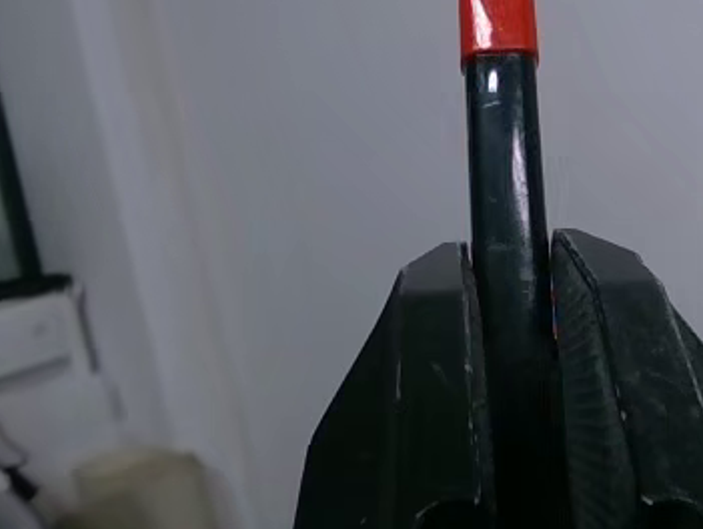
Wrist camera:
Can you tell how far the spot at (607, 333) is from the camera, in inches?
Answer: 2.8in
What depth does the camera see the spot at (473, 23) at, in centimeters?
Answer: 10.5cm
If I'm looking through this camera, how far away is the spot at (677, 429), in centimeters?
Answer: 6.2cm
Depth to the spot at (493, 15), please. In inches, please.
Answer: 4.1in
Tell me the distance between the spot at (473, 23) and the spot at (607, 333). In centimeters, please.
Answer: 5.2cm
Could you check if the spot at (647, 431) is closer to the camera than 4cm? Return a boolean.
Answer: false
